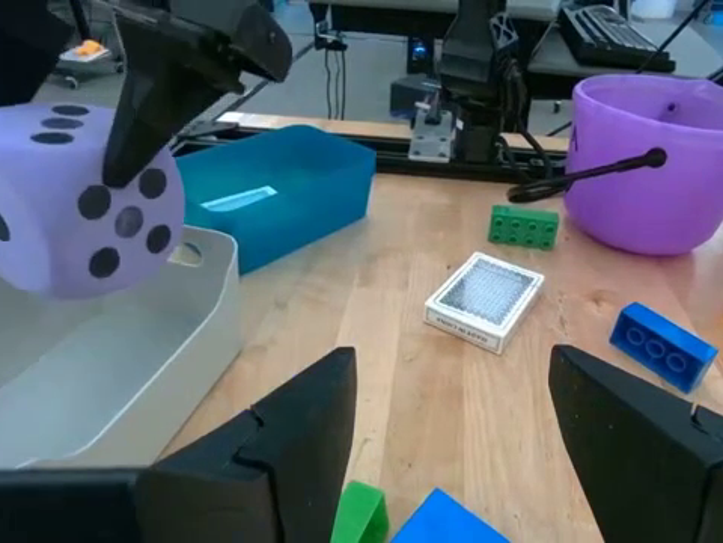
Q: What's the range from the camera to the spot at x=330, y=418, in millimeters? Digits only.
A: 83
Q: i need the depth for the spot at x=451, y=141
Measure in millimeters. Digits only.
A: 620
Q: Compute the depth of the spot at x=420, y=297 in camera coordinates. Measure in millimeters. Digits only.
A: 404
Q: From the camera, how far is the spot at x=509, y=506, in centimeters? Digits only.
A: 25.3
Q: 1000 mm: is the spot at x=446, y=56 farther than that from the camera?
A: Nope
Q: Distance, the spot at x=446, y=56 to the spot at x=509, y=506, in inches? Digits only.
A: 18.2
